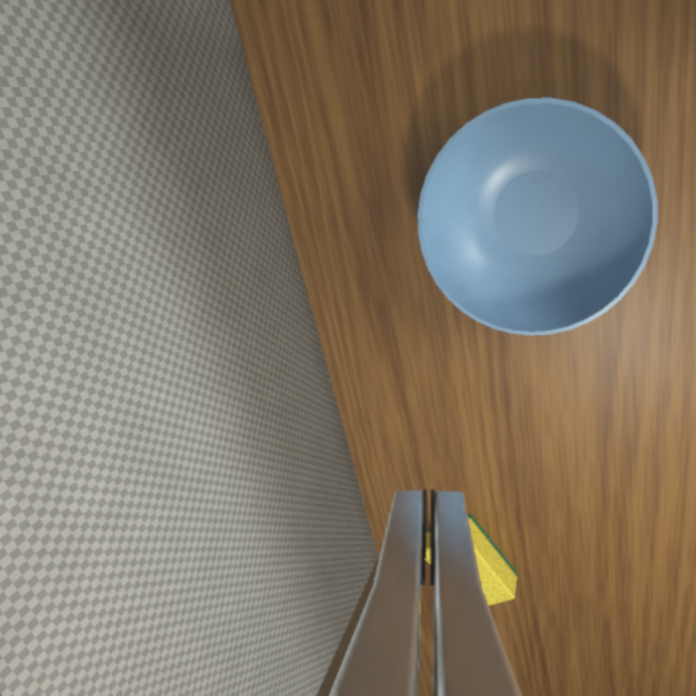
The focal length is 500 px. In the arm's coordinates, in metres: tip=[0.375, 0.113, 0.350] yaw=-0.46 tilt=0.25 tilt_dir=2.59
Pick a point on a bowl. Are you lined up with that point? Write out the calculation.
Bowl: pixel (537, 216)
Going straight down, the gripper lands at: (536, 216)
Error right in the picture ≈ 0.000 m
Error up in the picture ≈ -0.001 m
Picture right, in the arm's axes = (cos(yaw), sin(yaw)) = (cos(-0.46), sin(-0.46)) = (0.896, -0.444)
Picture up, in the arm's axes = (-sin(yaw), cos(yaw)) = (0.444, 0.896)
Move = error right × picture right + error up × picture up = 0.000 × (0.896, -0.444) + (-0.001) × (0.444, 0.896) = (0.000, -0.001) m
New position = tip + move = (0.375, 0.113) + (0.000, -0.001) = (0.375, 0.112) m
Length of the move = √(0.000² + (-0.001)²) = 0.001 m
Lined up (within 0.02 m)? 0.001 < 0.02, so yes
